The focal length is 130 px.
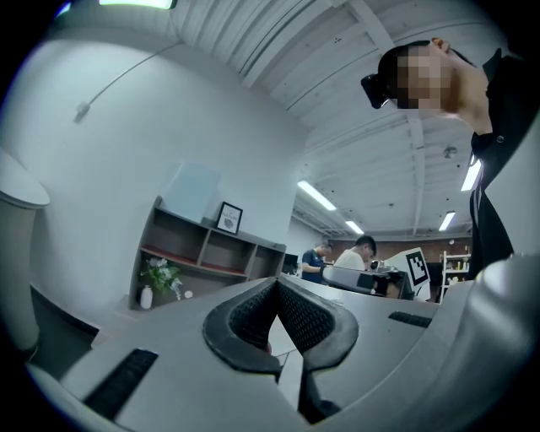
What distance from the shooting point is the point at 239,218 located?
851mm

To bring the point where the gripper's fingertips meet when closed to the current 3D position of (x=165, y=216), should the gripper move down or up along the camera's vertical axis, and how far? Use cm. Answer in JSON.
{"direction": "up", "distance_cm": 4.8}

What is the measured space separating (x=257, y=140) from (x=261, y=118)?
0.987 feet

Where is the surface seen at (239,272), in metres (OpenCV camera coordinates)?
(-0.201, 0.357, 0.737)

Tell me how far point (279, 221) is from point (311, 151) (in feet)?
4.788

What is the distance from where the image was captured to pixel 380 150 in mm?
1403

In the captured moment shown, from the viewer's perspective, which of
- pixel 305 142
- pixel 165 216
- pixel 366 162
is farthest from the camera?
pixel 366 162

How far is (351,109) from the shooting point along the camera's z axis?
42.35 inches

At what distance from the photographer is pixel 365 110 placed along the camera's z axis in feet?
3.343

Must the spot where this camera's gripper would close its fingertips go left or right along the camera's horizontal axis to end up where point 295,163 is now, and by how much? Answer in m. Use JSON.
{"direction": "right", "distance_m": 0.251}

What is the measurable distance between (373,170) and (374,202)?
47.90 inches

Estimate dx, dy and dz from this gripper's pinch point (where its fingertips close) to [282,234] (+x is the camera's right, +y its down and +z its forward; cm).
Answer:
(8.5, 12.0, 100.5)

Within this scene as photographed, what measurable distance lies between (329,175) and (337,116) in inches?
45.10

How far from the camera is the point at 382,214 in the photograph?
298.8 cm

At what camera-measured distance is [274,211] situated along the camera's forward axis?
42.75 inches

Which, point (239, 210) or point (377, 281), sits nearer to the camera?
point (377, 281)

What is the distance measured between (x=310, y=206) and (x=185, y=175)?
356.1 centimetres

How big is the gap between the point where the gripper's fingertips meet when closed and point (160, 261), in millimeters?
676

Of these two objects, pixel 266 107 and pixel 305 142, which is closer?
pixel 266 107

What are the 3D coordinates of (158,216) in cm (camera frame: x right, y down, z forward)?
(-63.5, 0.6, 57.6)

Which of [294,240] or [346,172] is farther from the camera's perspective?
[294,240]

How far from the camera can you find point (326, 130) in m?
1.463

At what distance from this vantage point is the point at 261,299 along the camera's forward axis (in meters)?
0.084

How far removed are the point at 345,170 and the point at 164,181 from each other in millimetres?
2504

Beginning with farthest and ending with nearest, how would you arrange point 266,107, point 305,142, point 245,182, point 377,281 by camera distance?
point 305,142, point 266,107, point 245,182, point 377,281

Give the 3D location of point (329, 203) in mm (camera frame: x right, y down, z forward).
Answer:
(1177, -239, 2464)

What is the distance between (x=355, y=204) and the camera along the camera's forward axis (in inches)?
116.96
